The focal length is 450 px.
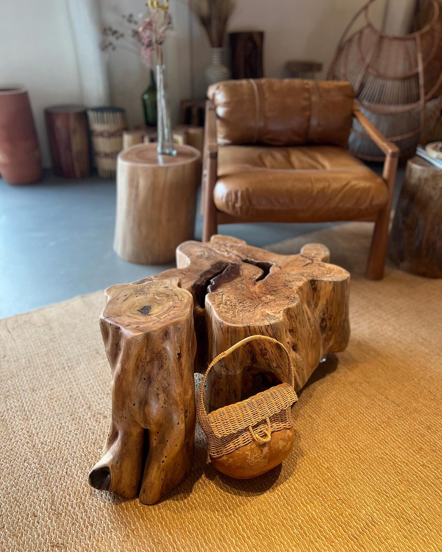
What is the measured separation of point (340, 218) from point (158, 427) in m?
1.38

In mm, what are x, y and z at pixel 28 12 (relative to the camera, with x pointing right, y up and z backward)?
(-1373, 1877, -3236)

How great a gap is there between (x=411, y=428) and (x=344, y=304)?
0.44 m

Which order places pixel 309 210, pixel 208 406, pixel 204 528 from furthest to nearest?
pixel 309 210, pixel 208 406, pixel 204 528

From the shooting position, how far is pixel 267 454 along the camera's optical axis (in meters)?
1.16

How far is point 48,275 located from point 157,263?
0.55m

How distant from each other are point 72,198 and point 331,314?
2.29 meters

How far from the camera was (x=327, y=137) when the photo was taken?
2564mm

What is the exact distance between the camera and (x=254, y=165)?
2.25 metres

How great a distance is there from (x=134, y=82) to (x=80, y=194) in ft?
3.47

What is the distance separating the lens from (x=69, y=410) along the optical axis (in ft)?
4.88

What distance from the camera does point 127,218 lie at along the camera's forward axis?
2318 millimetres

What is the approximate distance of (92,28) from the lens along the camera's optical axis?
3.26 metres

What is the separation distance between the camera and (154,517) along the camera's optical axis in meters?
1.15

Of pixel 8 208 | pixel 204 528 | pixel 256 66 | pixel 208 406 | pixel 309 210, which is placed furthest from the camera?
pixel 256 66

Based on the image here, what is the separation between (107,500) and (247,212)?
1.28m

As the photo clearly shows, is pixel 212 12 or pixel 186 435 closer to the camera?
pixel 186 435

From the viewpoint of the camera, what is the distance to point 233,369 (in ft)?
4.25

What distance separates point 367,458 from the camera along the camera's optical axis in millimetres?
1319

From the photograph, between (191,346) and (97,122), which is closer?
(191,346)

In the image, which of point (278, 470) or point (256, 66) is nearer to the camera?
point (278, 470)

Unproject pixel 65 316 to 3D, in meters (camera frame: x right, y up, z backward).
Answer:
(-0.67, -0.17, -1.95)

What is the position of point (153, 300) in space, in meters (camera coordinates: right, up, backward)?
(-0.18, -0.06, -1.18)
